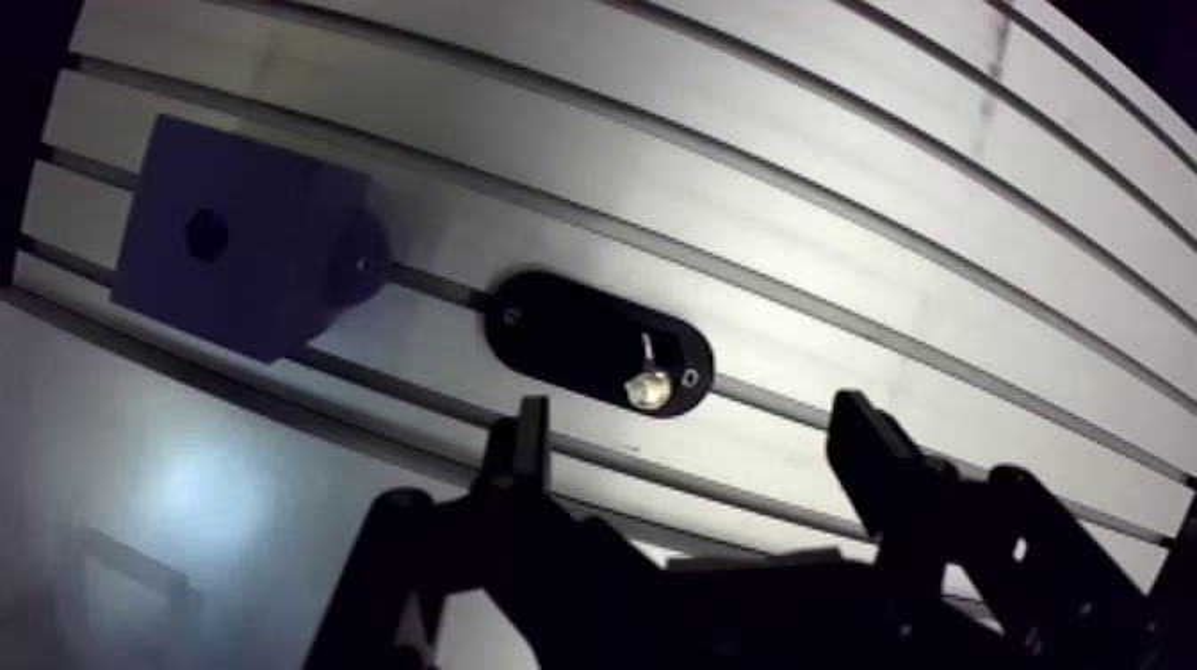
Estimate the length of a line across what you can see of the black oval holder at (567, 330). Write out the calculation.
Actual size ≈ 4.5 cm
Edge pixels: (579, 392), (613, 295)
Size in pixels = sqrt((613 - 579)^2 + (392 - 295)^2) = 103 px
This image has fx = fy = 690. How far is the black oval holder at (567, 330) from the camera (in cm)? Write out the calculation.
Distance from the camera = focal length * actual size / size in pixels = 690 * 4.5 / 103 = 30.1 cm
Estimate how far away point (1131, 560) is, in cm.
35.5
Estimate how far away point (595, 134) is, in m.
0.290
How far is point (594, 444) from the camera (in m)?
0.317
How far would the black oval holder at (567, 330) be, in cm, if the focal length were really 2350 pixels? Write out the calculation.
Distance from the camera = focal length * actual size / size in pixels = 2350 * 4.5 / 103 = 102.7 cm
